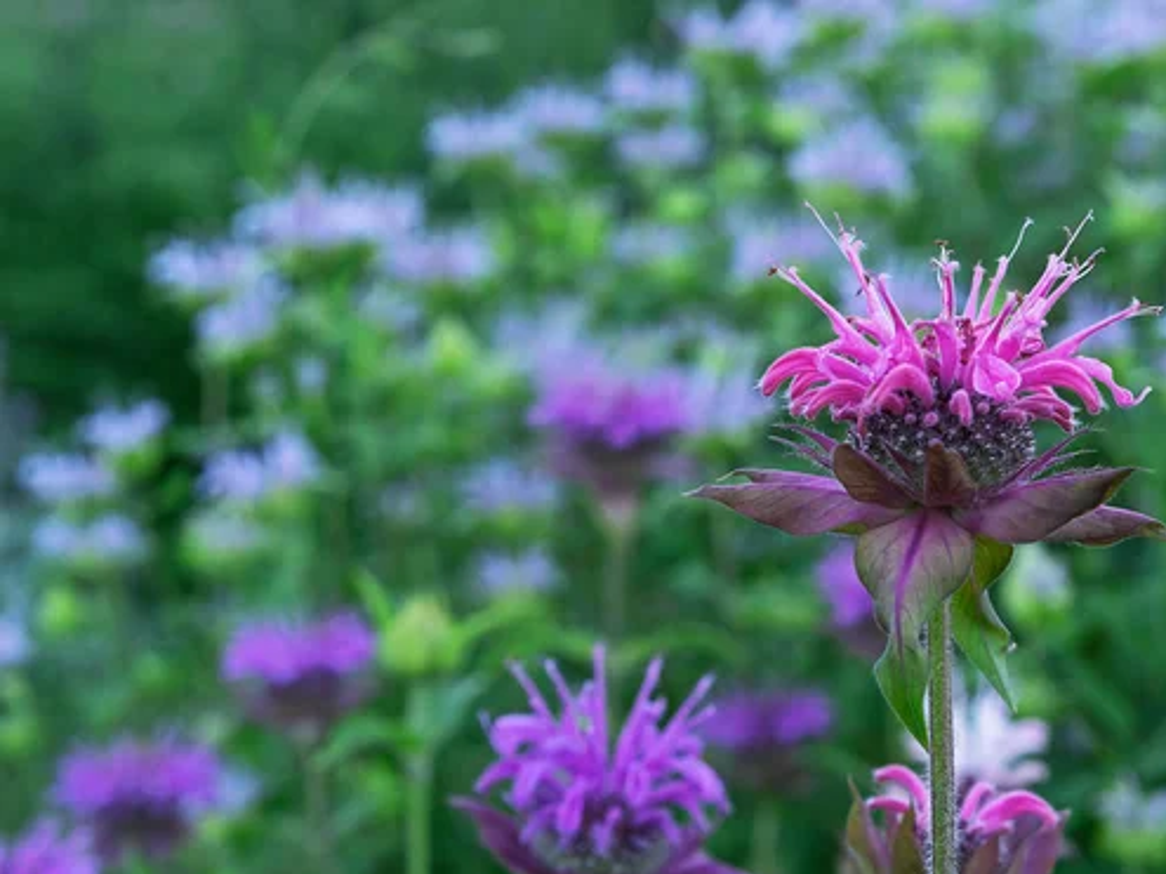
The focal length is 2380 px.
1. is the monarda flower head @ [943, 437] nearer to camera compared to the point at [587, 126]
yes
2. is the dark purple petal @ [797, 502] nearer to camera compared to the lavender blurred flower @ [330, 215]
yes
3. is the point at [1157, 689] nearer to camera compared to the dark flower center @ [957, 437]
no
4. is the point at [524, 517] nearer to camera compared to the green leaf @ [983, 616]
no
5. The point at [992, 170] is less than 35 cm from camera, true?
no
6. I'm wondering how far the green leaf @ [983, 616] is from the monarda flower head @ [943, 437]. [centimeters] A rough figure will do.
About 2 cm.
